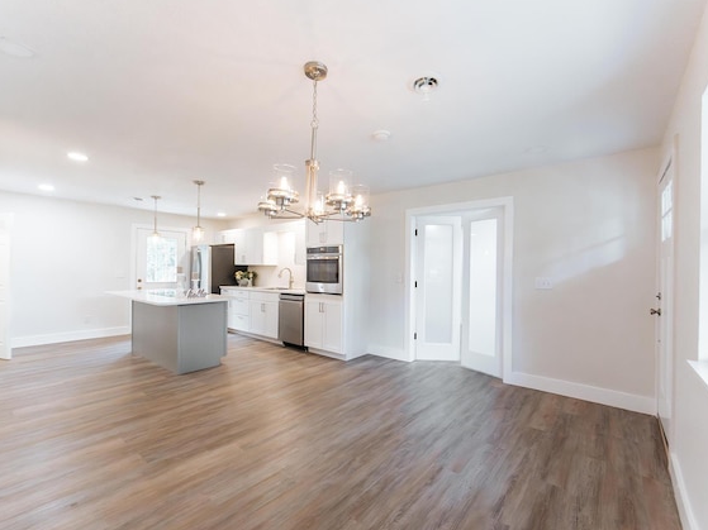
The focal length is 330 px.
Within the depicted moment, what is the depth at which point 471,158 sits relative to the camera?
342 centimetres

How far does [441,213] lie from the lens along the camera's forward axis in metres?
4.50

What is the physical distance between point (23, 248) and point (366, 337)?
583cm

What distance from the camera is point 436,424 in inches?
113

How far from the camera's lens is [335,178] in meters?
2.35

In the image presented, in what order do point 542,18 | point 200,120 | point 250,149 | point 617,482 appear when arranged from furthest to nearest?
point 250,149 → point 200,120 → point 617,482 → point 542,18

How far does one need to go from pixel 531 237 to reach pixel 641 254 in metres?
0.99

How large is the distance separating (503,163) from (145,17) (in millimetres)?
3320

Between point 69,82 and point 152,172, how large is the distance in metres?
2.09

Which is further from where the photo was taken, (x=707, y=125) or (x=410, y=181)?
(x=410, y=181)

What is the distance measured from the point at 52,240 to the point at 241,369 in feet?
14.4

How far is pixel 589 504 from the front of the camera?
189 centimetres

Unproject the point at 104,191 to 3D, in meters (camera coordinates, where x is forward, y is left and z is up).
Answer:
(5.21, 3.92, 1.16)

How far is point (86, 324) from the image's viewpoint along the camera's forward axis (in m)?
6.12

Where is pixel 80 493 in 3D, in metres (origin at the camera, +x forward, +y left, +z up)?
(1.97, 1.61, -1.36)

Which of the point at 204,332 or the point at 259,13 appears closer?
the point at 259,13

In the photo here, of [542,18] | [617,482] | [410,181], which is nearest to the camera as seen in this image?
[542,18]

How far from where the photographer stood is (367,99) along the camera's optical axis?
2257mm

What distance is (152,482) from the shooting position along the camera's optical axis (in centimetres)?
207

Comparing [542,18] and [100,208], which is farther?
[100,208]

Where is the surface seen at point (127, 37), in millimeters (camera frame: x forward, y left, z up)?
(1697, 1165, 1175)

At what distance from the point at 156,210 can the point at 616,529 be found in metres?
7.93

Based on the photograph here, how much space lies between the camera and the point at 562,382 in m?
3.51
